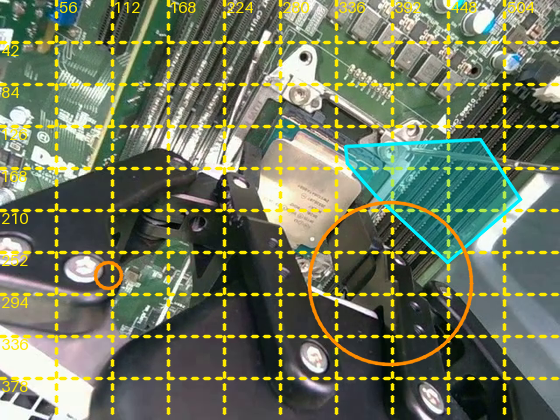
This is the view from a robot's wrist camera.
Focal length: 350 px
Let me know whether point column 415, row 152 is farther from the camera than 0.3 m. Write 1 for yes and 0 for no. 0
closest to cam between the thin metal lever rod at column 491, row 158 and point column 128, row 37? The thin metal lever rod at column 491, row 158
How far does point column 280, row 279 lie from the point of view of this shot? 0.075 m
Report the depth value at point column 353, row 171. 0.151 m
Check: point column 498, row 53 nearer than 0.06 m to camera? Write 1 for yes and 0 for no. 0
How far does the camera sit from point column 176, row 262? 0.186 m
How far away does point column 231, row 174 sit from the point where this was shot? 0.115 m
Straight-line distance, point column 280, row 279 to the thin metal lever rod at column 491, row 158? 0.084 m
